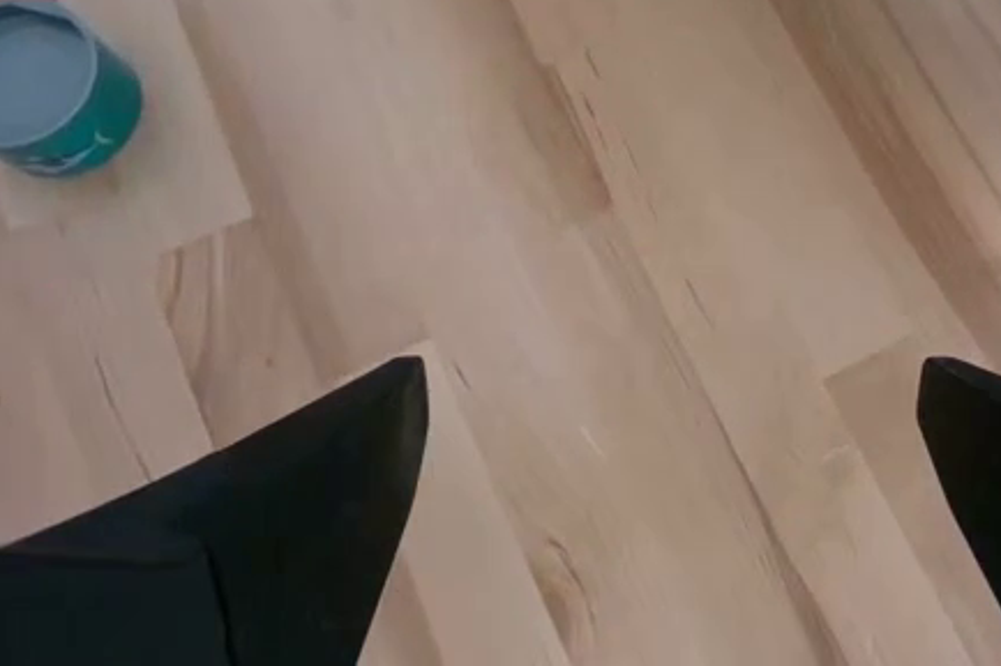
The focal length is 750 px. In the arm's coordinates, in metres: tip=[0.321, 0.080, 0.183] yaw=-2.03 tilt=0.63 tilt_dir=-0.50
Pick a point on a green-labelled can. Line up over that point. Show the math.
Green-labelled can: pixel (33, 93)
Going straight down, the gripper lands at: (623, 434)
Gap right in the picture ≈ -0.235 m
Gap up in the picture ≈ 0.128 m
Picture right, in the arm's axes = (cos(yaw), sin(yaw)) = (cos(-2.03), sin(-2.03)) = (-0.443, -0.896)
Picture up, in the arm's axes = (-sin(yaw), cos(yaw)) = (0.896, -0.443)
Move = gap right · picture right + gap up · picture up = -0.235 · (-0.443, -0.896) + 0.128 · (0.896, -0.443) = (0.219, 0.154) m
Goal = tip + move = (0.321, 0.080) + (0.219, 0.154) = (0.540, 0.234) m
Distance to move = √(0.219² + 0.154²) = 0.268 m
Already lined up (within 0.02 m)? 0.268 ≥ 0.02, so no
